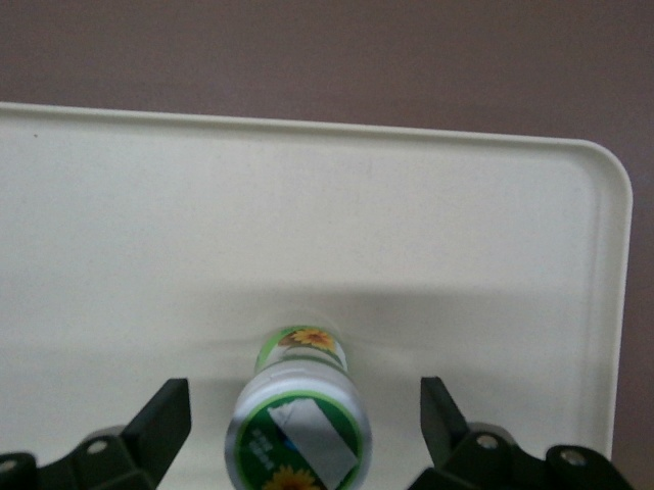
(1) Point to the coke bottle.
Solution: I can't spot any coke bottle.
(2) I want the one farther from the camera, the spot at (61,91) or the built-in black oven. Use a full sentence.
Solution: I can't answer that: there isn't a built-in black oven in the photo.
(3) Find the real distance, not the image one, between the cream tray seen at (154,204) and the spot at (452,105). Tell me briefly.
Solution: Best guess: 17.7cm.
